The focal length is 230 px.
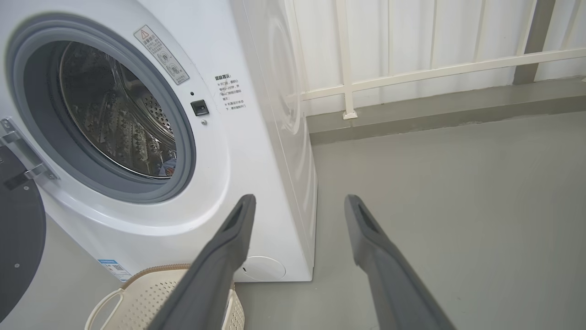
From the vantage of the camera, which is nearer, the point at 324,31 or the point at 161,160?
the point at 161,160

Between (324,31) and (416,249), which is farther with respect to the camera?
(324,31)

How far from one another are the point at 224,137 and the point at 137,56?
0.510 feet

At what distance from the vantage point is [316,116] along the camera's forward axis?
1.187 m

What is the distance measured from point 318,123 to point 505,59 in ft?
2.686

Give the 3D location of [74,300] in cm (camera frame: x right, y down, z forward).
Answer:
(-65.1, 41.0, 64.1)

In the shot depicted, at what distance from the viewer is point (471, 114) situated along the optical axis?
0.912 metres

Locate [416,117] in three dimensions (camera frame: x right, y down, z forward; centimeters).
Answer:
(53.1, -20.0, 95.6)

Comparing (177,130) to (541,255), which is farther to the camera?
(541,255)

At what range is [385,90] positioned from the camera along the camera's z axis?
110.3 cm

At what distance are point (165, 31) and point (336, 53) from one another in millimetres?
844

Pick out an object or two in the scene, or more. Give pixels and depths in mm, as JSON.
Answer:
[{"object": "white railing", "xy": [413, 76], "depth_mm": 969}]

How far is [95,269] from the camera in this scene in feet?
2.412

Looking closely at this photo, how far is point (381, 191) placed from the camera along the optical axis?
2.396 feet

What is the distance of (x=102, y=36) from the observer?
0.285m

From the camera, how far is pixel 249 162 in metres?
0.347

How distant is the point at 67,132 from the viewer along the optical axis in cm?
43.4

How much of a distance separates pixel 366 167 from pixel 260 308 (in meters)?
0.584
